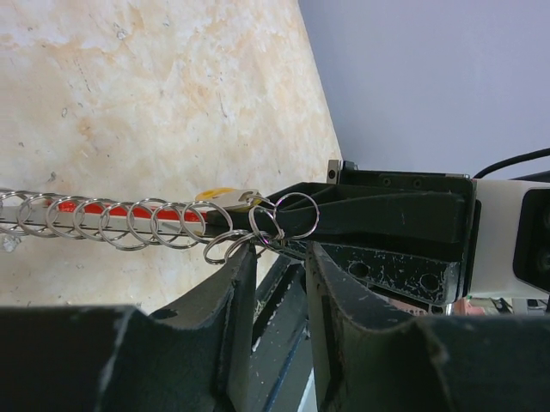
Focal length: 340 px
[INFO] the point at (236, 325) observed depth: 3.3 in
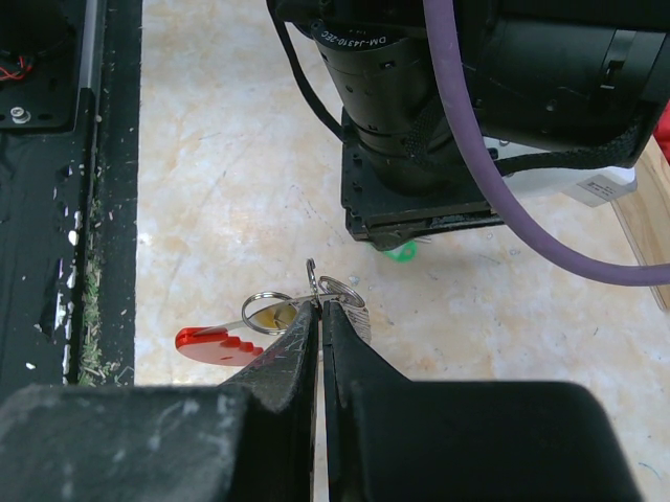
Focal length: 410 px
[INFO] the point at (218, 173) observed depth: 13.7 in
